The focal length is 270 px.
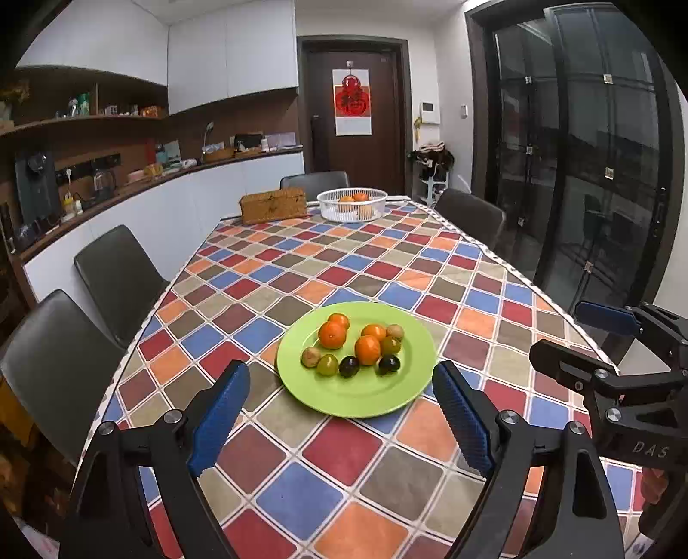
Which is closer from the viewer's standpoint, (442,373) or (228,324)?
(442,373)

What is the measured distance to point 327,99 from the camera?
1911mm

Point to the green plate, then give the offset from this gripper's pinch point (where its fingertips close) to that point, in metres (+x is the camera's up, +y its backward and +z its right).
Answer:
[399, 387], offset (-0.083, -0.178, 0.073)

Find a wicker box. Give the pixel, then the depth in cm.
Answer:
(274, 206), 94.2 cm

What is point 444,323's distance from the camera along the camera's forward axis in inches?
16.71

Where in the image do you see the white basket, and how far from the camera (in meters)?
(331, 211), 0.885 meters

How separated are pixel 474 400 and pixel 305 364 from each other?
11.20 inches

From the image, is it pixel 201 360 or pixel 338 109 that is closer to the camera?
pixel 201 360

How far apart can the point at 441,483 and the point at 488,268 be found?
527 millimetres

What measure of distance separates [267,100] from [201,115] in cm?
57.4

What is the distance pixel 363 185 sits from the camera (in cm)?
241.0

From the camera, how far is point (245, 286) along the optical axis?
0.564 meters

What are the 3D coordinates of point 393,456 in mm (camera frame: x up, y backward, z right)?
(-177, -244, 57)

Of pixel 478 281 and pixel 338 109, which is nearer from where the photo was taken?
pixel 478 281

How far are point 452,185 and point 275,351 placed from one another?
2211mm

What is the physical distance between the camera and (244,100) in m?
1.571

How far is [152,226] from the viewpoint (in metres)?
1.158

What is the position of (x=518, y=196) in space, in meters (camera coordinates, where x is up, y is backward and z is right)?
(0.667, -1.446, 1.229)

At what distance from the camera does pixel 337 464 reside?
0.790ft

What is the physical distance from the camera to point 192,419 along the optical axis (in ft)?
0.246
